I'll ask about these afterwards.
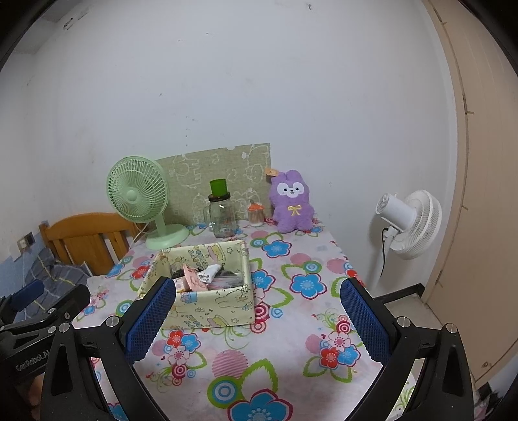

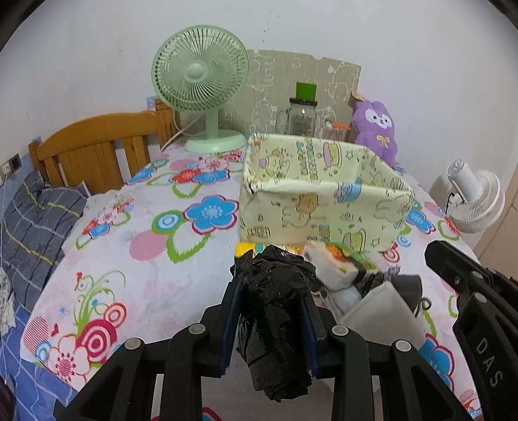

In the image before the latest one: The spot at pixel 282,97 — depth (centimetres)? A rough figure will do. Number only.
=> 60
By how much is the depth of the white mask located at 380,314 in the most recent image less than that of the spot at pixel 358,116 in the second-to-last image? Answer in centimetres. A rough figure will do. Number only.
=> 50
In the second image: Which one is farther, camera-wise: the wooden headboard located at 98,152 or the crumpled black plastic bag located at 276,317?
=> wooden headboard
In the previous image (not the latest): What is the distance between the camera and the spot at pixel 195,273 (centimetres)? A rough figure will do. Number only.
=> 35
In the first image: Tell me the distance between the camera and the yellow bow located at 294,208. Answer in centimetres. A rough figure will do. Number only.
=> 63
